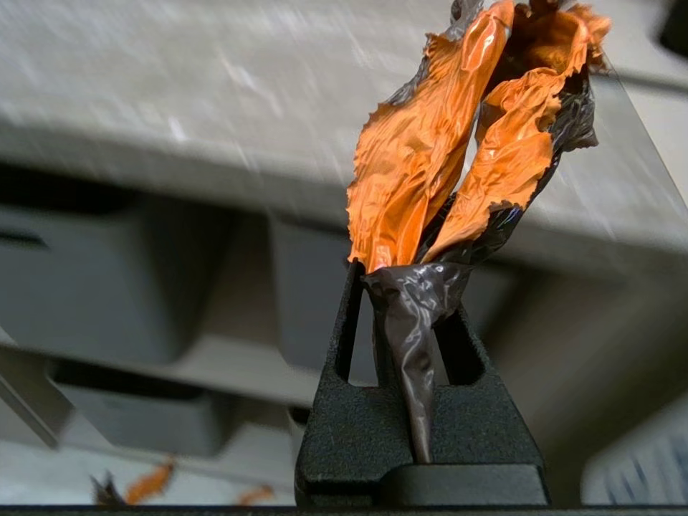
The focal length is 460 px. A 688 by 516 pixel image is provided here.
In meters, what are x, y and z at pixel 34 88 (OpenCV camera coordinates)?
(-0.218, -0.119, 0.326)

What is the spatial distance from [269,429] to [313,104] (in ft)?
2.761

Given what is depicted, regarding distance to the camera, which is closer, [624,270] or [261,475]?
[624,270]

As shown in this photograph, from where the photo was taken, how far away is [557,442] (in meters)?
0.426

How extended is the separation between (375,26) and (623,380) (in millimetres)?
403

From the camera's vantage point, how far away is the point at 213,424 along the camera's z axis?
83.7cm

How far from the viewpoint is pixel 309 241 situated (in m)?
0.438

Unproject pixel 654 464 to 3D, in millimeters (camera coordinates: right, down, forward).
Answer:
(203, 136, 296)

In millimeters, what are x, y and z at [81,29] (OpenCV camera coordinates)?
(-224, -195, 394)

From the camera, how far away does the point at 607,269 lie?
302 millimetres

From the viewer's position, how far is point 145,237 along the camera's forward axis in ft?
1.468

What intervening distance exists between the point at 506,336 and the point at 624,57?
1.119 ft

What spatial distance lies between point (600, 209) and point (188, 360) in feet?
1.833

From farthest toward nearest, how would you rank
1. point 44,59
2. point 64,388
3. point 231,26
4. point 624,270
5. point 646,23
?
point 64,388 → point 646,23 → point 231,26 → point 44,59 → point 624,270

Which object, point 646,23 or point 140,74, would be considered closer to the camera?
point 140,74

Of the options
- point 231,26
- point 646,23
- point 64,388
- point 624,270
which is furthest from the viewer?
point 64,388

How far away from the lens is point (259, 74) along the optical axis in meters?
0.380

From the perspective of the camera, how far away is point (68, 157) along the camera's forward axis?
1.011ft

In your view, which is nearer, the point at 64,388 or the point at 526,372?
the point at 526,372

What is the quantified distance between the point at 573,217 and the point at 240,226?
62.6cm

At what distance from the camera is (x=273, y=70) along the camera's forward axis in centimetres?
38.6

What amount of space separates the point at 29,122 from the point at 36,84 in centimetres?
4.9

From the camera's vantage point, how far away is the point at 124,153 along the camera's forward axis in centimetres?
30.1
